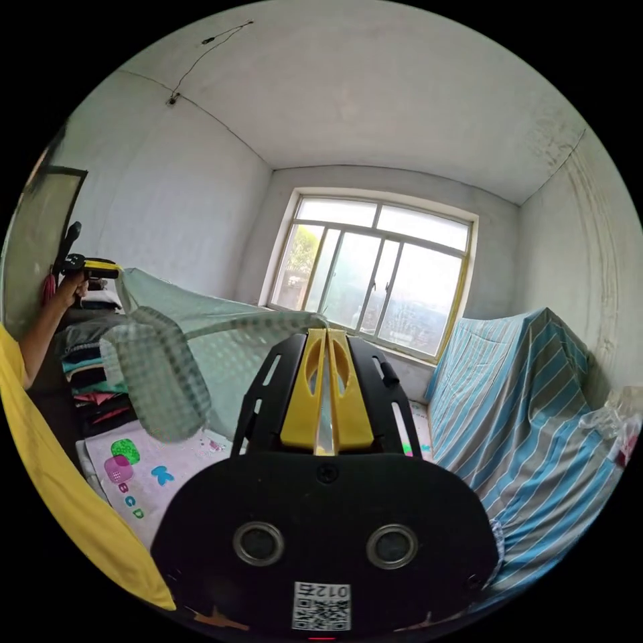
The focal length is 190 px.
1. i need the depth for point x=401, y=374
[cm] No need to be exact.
181 centimeters
